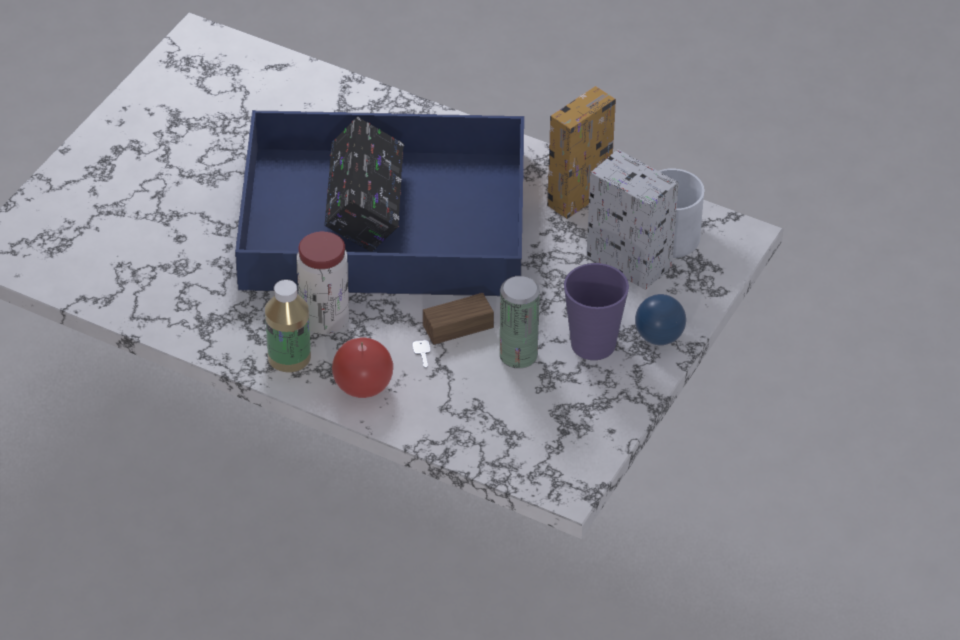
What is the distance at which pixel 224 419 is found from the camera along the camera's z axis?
16.010 feet

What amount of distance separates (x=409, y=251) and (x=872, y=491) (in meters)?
1.09

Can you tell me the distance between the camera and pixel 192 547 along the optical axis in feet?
15.35

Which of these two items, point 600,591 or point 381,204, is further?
point 600,591

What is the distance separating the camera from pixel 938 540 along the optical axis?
470.4cm

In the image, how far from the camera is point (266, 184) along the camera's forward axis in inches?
165.17

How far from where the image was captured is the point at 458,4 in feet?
18.60

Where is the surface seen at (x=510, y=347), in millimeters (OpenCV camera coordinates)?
(42, 38, 3910)

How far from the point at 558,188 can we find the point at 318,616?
2.907 ft

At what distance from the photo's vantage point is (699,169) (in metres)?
5.33

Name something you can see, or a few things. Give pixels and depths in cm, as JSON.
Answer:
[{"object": "block", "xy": [458, 318], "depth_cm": 396.3}, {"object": "box", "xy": [632, 218], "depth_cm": 397.8}]

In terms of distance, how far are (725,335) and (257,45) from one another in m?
1.08

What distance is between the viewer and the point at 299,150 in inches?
167.25

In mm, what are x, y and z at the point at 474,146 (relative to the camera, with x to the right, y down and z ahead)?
(-8, -257, 4235)

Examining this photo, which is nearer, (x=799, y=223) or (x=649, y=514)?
(x=649, y=514)

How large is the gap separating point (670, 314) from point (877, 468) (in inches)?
39.71

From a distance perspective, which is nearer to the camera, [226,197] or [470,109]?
[226,197]

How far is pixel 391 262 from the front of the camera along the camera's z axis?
13.118 ft
